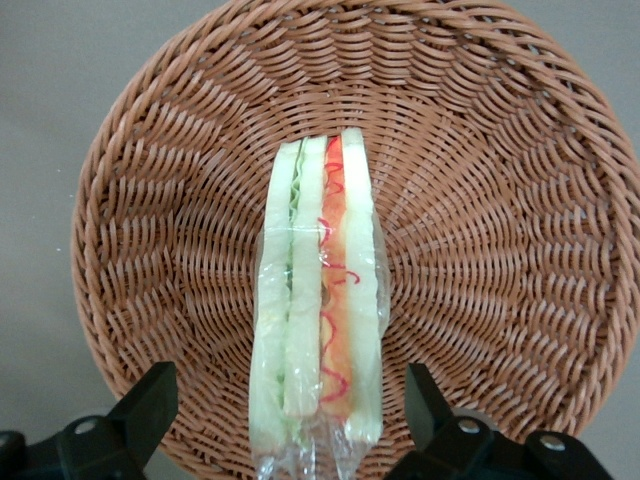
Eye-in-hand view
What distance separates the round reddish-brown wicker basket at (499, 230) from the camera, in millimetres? 227 millimetres
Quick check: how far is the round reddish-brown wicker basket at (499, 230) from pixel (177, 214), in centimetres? 19.4 centimetres
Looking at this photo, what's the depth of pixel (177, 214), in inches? 9.4 inches
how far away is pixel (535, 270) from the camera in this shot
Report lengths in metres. 0.229 metres
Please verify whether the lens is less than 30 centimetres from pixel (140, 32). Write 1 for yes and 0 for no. 1
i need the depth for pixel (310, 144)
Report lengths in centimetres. 20.3 centimetres
